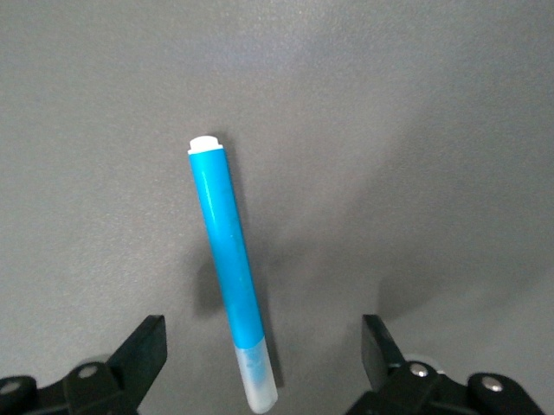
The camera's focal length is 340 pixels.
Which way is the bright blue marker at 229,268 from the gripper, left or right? Left
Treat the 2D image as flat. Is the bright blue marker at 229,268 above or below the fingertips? Above
